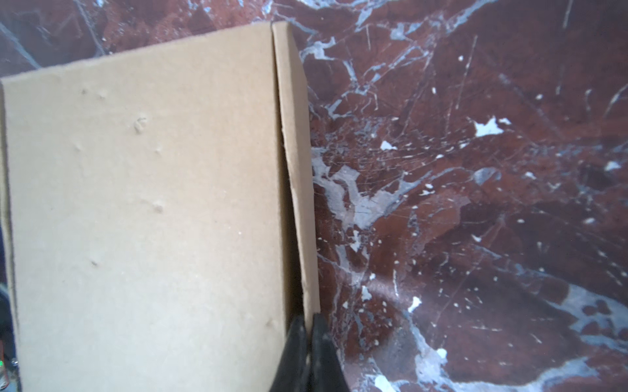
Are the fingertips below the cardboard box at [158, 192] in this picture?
Yes.
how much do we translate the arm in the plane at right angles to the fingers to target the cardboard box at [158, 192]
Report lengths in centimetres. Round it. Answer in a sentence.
Go 6 centimeters left and 5 centimeters up.
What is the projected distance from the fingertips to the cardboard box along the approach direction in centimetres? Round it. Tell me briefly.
2 centimeters forward.
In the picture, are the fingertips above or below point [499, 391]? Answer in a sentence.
In the picture, the fingertips are above point [499, 391].
